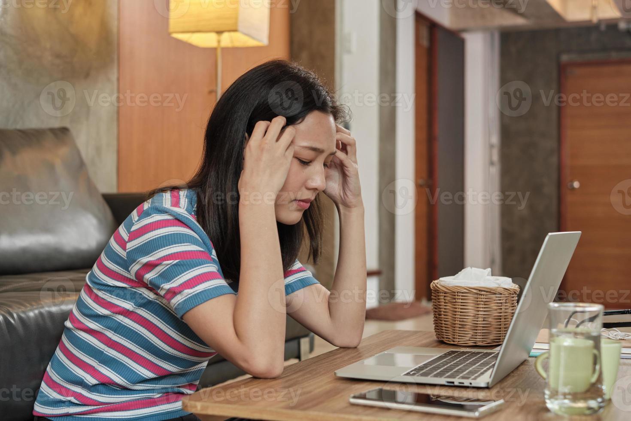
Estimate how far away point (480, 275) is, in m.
1.24
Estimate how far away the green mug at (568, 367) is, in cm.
74.8
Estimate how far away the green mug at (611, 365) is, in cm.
85.9
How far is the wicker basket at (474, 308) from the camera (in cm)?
120.9
